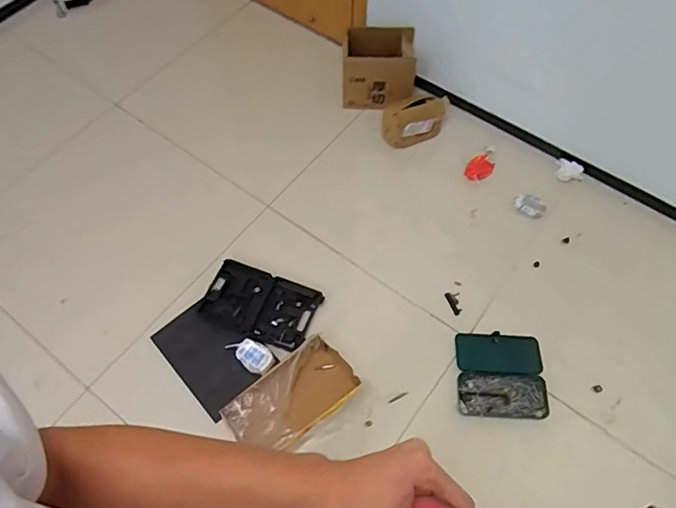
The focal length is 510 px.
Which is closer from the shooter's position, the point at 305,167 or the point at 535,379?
the point at 535,379

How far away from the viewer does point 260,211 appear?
1.785 meters

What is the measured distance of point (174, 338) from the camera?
1.557m

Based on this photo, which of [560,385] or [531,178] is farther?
[531,178]

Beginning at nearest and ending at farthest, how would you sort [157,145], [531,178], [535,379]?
[535,379], [531,178], [157,145]

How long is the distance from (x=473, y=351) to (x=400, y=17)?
4.085 feet

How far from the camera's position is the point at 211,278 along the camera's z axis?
161.2 cm

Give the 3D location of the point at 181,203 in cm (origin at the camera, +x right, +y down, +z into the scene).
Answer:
(-55.6, -17.8, 180.6)

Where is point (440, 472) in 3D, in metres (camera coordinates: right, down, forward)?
(0.076, 0.161, 0.376)

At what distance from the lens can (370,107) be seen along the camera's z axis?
1956mm

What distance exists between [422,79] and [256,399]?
127.5 cm

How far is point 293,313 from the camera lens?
5.153 feet

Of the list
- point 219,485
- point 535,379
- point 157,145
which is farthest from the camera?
point 157,145

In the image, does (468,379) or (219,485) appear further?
(468,379)

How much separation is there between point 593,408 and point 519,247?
0.542 meters

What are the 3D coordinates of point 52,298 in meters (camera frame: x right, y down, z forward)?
(-0.917, 0.143, 1.633)

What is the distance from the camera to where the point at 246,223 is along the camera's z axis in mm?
1754

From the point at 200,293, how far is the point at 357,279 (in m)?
0.502

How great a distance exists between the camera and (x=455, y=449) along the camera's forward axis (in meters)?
1.398

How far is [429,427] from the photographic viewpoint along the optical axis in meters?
1.426

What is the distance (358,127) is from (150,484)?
1682 mm

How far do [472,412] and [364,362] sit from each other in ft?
1.102

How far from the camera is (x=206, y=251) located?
1.684 metres
